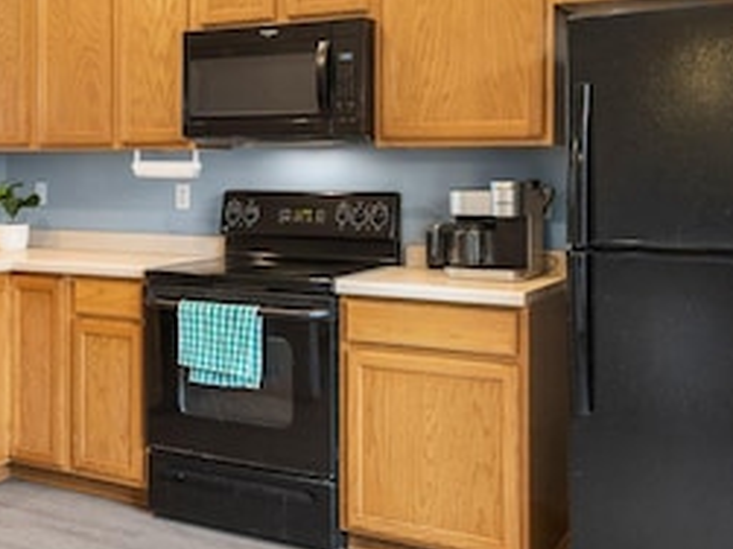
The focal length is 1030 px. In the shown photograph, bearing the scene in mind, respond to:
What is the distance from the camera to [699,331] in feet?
8.70

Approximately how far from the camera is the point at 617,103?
2.71m

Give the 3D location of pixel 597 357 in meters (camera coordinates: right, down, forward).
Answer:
(0.57, 0.21, 2.76)

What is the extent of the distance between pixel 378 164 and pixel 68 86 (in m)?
1.32

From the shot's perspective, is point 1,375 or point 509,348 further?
point 1,375

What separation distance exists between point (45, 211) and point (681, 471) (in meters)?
3.02

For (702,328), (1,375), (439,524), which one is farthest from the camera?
(1,375)

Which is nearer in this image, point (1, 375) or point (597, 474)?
point (597, 474)

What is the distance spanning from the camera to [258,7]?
370 centimetres

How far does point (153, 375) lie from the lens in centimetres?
358

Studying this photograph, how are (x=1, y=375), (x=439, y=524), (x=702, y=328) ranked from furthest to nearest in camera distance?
(x=1, y=375)
(x=439, y=524)
(x=702, y=328)

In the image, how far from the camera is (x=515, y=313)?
306 centimetres

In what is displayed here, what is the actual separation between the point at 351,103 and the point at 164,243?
4.02 feet

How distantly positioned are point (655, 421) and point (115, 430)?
1.92m

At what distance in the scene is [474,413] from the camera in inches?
124

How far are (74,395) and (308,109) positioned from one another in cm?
138

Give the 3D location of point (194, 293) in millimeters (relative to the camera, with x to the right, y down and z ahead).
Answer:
(-592, 64, 3476)

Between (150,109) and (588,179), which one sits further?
(150,109)

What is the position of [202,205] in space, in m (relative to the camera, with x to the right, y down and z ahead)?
(-0.69, -0.29, 4.23)

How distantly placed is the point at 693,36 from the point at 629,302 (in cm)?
67

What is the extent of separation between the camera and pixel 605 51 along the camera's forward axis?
271 cm

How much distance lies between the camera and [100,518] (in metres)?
3.61

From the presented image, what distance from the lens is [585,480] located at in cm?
280
